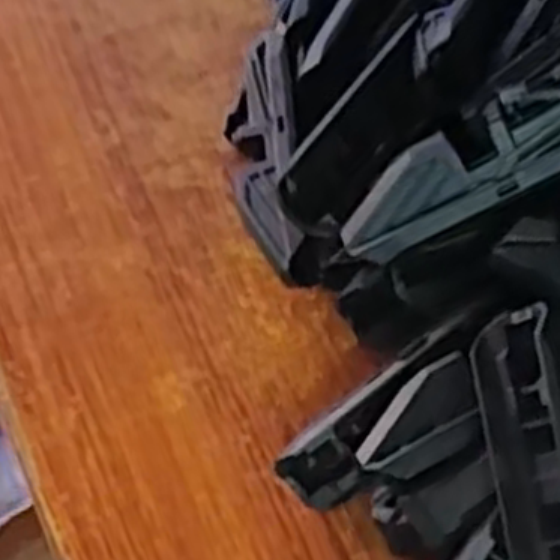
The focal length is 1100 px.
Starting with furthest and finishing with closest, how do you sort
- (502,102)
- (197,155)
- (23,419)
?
(197,155) → (23,419) → (502,102)

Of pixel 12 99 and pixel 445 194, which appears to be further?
pixel 12 99

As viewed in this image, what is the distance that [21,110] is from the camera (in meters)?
0.337

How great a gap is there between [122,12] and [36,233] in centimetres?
7.4

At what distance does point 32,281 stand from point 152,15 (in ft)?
0.293

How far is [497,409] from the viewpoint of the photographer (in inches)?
9.28

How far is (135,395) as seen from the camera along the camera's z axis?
0.295 metres

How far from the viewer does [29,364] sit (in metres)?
0.299

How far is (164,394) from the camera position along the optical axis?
295 millimetres

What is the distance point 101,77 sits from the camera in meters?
0.338

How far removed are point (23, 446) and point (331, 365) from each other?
82 mm

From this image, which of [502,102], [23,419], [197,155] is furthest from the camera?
[197,155]

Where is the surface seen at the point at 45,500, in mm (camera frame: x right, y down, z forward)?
(-59, 56, 282)

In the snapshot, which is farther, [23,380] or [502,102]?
[23,380]

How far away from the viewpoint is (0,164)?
32.8 centimetres

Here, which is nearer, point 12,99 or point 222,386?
point 222,386

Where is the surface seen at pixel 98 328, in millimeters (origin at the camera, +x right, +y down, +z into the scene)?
(-49, 13, 305)

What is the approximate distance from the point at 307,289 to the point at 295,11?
81 millimetres

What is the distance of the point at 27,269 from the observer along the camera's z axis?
314mm

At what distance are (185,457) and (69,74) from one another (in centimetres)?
12.5

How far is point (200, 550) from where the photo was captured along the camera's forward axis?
27.5 cm

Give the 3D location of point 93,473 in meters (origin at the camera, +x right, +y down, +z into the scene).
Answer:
(-0.048, 0.050, 0.285)

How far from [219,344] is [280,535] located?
5.6 cm
